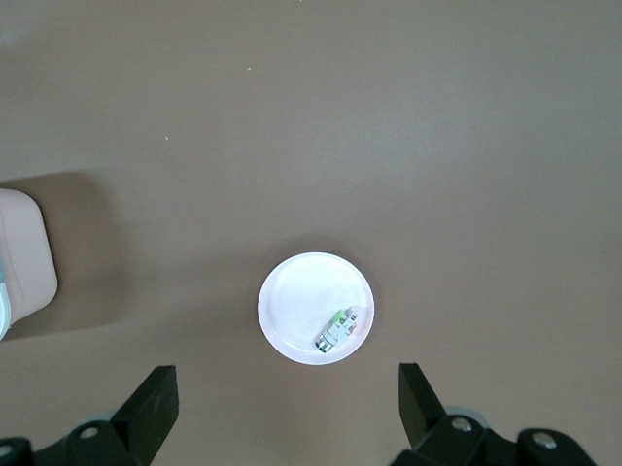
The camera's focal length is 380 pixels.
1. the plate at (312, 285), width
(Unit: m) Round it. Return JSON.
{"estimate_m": 0.18}
